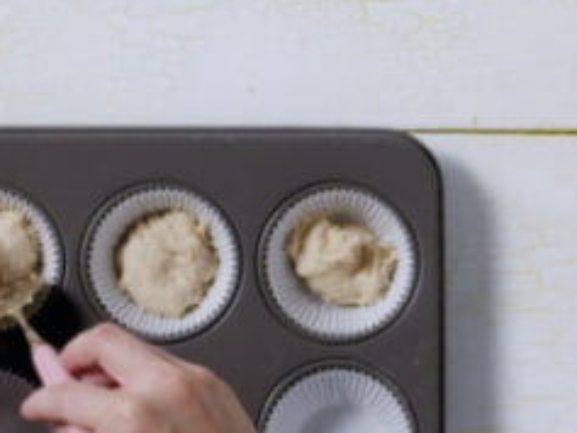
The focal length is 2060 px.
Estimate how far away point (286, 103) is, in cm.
95.1
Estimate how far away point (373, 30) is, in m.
0.954
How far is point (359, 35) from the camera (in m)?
0.954
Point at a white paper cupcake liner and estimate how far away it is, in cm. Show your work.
Position in the image: (315, 305)
Endpoints: (312, 334), (363, 190)
Size in pixels = √((363 - 312)² + (334 - 190)²) = 153 px
Physical size ≈ 6.9 cm
Depth = focal length · physical size / size in pixels = 2060 · 6.9 / 153 = 92.9 cm
